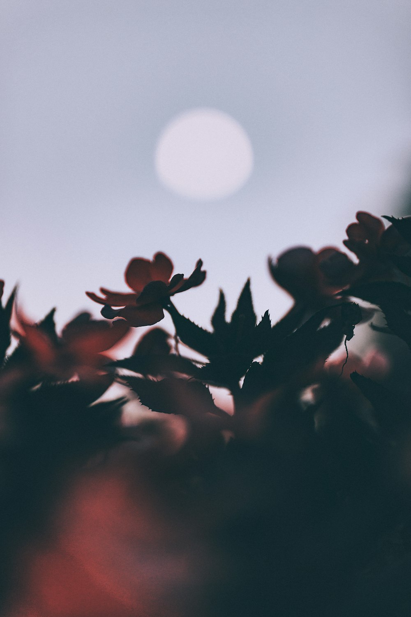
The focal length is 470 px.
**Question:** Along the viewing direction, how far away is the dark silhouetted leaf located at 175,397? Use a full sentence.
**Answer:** The image puts the dark silhouetted leaf located at 175,397 at a depth of 13.5 cm.

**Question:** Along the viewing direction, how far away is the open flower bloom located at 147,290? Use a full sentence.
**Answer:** The image puts the open flower bloom located at 147,290 at a depth of 14.4 cm.

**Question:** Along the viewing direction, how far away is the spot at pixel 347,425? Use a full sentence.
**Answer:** The image puts the spot at pixel 347,425 at a depth of 14.4 cm.

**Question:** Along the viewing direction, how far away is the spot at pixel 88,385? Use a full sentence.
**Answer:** The image puts the spot at pixel 88,385 at a depth of 15.8 cm.

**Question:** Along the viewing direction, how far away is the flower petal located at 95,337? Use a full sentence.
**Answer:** The image puts the flower petal located at 95,337 at a depth of 17.5 cm.

